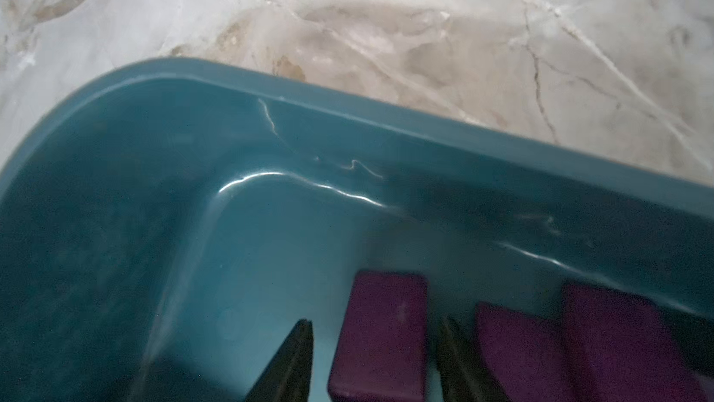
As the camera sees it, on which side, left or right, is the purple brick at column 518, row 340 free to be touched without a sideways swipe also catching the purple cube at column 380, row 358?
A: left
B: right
B
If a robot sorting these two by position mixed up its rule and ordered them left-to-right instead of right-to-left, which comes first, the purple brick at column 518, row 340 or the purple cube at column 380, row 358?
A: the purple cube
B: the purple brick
A
